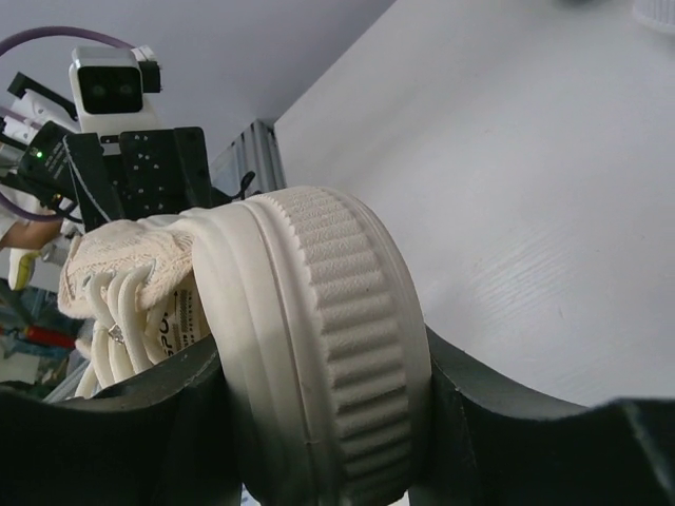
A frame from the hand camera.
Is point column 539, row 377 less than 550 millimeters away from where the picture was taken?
yes

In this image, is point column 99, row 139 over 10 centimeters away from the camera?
yes

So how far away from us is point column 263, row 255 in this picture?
about 8.9 centimeters

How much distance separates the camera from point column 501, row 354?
about 33.5 centimeters

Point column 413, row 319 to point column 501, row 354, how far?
about 27.8 centimeters

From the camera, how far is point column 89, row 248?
about 17.0 centimeters

